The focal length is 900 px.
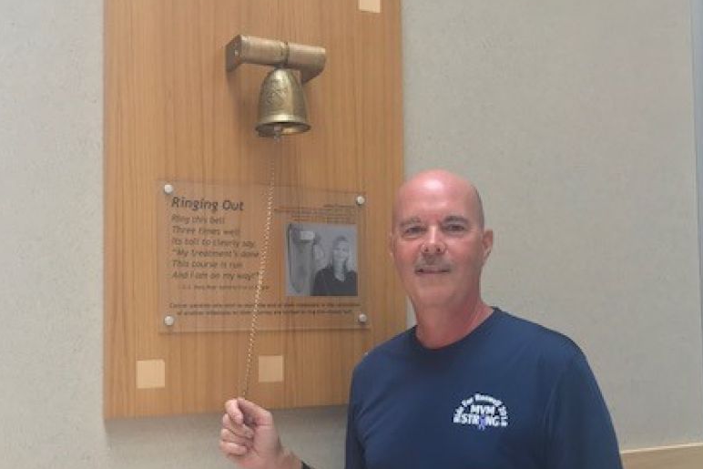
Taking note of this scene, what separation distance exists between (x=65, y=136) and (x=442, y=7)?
772 mm

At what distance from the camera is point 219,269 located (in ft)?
4.96

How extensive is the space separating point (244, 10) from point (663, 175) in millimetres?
1012

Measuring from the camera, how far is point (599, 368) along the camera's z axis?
1.87 metres

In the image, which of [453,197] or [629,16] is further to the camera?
[629,16]

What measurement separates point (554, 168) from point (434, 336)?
23.5 inches

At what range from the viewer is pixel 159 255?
4.82 ft

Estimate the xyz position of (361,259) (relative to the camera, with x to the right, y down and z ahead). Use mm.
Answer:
(19, 45, 1634)

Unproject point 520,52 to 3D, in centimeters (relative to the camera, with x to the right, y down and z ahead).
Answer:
(35, -37, 186)

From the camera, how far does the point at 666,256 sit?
78.4 inches

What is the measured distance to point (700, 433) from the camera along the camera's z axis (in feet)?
6.47

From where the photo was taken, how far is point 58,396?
1.40 meters

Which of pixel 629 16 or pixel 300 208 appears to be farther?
pixel 629 16

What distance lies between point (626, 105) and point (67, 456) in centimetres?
135

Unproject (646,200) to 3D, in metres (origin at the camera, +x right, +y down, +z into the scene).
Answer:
(0.65, -0.07, 1.98)

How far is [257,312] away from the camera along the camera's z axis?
60.4 inches

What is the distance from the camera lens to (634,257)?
1944mm

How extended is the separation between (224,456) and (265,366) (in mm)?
165

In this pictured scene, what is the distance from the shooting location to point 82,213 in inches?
56.8

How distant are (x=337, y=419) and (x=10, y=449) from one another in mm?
548
